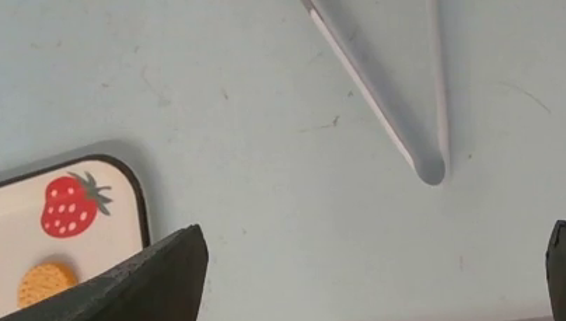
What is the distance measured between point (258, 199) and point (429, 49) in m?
0.154

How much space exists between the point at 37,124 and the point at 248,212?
202 millimetres

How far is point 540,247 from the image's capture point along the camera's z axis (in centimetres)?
34.1

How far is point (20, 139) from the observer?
1.698 ft

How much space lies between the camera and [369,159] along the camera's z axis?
0.395 meters

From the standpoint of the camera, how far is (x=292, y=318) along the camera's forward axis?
39.7 centimetres

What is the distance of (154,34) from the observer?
48.3 cm

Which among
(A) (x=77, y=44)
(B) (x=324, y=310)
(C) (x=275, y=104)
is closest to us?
(B) (x=324, y=310)

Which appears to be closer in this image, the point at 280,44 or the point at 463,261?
the point at 463,261

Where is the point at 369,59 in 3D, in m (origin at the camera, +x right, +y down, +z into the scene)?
(0.059, -0.068, 0.407)

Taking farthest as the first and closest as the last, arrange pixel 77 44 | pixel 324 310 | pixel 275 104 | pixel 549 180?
pixel 77 44 → pixel 275 104 → pixel 324 310 → pixel 549 180

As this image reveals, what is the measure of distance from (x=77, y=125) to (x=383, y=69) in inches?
9.63

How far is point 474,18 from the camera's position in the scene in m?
0.382

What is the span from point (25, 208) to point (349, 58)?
0.908 ft

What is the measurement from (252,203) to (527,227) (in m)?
0.184

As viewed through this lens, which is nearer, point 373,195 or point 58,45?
point 373,195

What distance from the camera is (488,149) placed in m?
0.364

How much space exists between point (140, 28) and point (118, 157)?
0.101 m

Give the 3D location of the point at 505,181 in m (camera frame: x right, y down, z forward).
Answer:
(0.137, 0.013, 0.356)

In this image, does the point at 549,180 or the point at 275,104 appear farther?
the point at 275,104

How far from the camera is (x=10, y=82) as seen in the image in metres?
0.533

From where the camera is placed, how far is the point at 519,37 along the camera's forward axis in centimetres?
36.8

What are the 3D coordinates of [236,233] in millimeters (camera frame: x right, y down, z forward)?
(-30, 50, 424)
